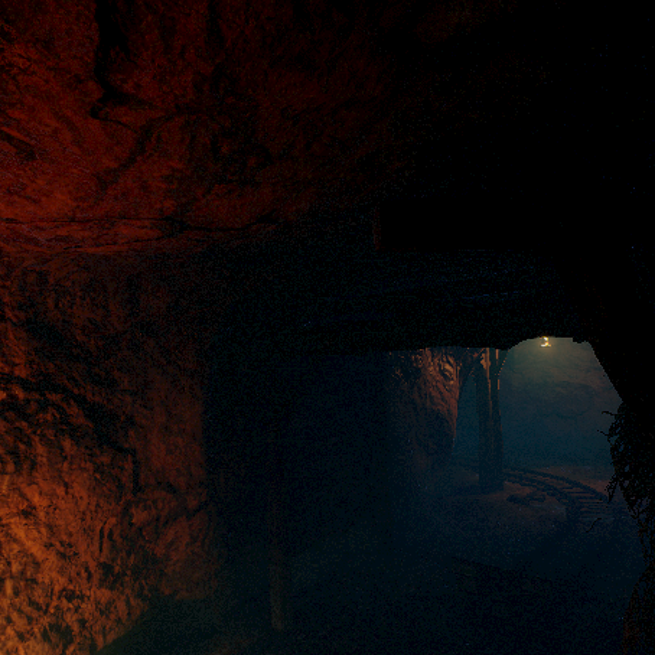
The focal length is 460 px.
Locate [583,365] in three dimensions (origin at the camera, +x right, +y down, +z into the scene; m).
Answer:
(7.94, 1.31, 15.26)

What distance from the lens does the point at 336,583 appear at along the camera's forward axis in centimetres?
705

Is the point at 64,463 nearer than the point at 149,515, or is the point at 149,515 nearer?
the point at 64,463

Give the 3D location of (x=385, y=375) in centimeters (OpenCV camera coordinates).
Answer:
(113, 101, 927)

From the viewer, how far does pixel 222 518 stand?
587cm

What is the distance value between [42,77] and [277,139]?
823 millimetres

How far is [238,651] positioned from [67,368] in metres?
4.15

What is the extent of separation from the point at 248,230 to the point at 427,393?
8.43 metres

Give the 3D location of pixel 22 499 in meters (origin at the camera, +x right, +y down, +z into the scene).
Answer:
(-2.83, 1.60, 3.88)

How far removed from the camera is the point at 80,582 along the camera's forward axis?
4.37 meters

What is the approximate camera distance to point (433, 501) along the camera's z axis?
11.1 meters

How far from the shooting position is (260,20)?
4.04 feet

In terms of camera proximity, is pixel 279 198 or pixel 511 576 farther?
pixel 511 576

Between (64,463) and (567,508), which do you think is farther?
(567,508)

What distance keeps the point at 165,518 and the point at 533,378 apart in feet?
46.5

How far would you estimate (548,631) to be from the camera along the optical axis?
18.5 feet

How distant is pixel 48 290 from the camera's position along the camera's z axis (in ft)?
13.0

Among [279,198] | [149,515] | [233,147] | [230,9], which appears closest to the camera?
[230,9]

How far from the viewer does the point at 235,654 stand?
5.30 m

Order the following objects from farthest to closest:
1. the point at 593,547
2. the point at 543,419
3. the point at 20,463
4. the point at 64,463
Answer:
1. the point at 543,419
2. the point at 593,547
3. the point at 64,463
4. the point at 20,463

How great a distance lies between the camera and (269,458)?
5997 millimetres

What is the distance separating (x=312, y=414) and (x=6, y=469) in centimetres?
444

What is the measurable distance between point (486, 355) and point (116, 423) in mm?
9780
